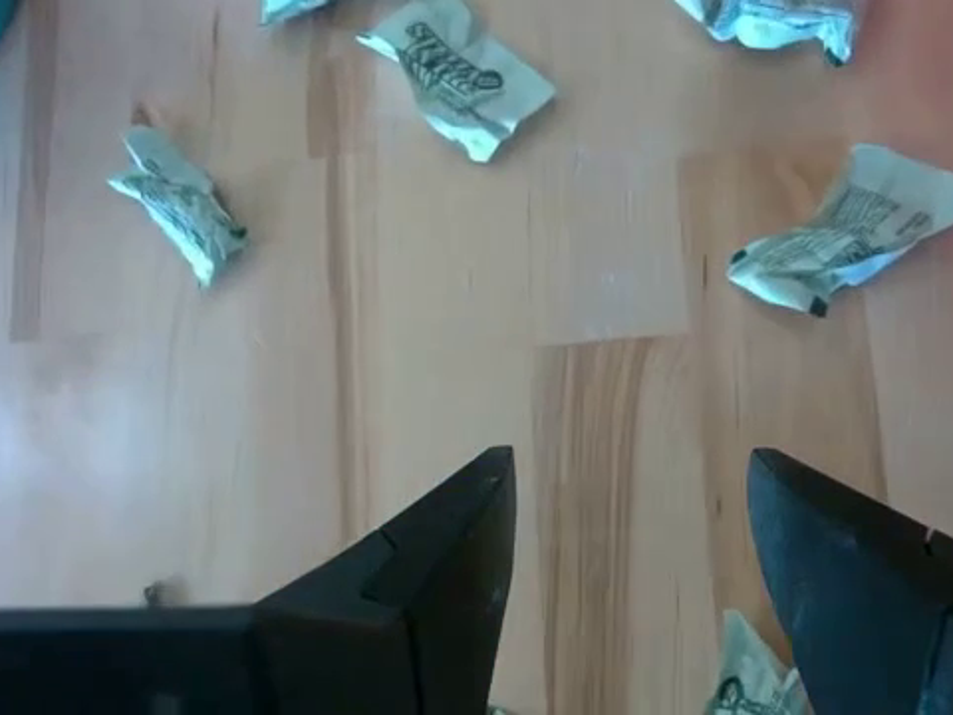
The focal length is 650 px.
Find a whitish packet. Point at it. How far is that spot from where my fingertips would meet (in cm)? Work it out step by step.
Where the fingertips would meet: at (635, 476), depth ≈ 11.0 cm
Whitish packet: at (898, 199), depth ≈ 15.5 cm
Forward = object depth - fingertip depth = 15.5 - 11.0 = 4.5 cm
Right of the fingertips ≈ 6.8 cm
Down from the fingertips ≈ -5.9 cm
Straight-line distance = sqrt(forward^2 + right^2 + down^2) = sqrt(4.5^2 + 6.8^2 + (-5.9)^2) = 10.1 cm
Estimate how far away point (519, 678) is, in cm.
16.4
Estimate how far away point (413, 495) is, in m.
0.17
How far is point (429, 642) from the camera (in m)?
0.06
